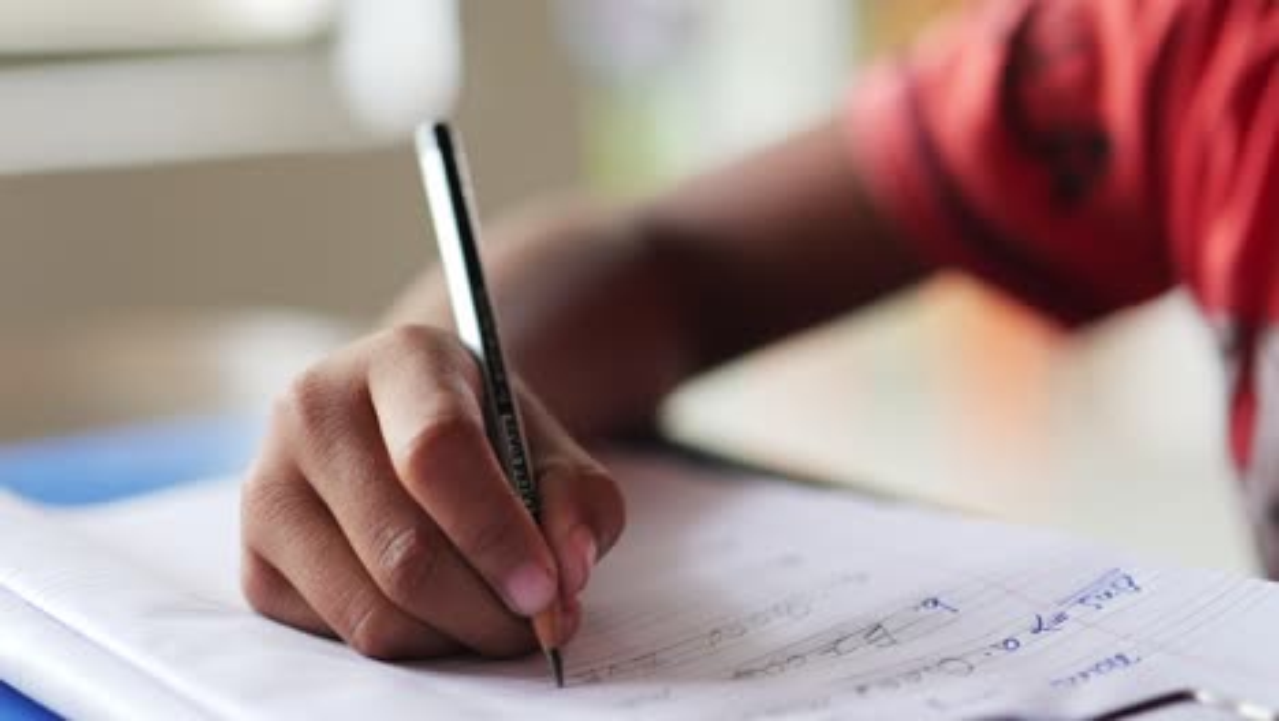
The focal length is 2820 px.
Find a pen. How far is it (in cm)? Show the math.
Position in the image: (482, 331)
Edge pixels: (433, 129), (558, 681)
Apparent span = √((558 - 433)² + (681 - 129)²) = 566 px
Actual span ≈ 14.0 cm
Depth = focal length × actual span / apparent span = 2820 × 14.0 / 566 = 69.8 cm
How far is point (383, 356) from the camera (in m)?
0.68
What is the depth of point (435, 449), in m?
0.65
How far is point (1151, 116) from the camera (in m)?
0.98
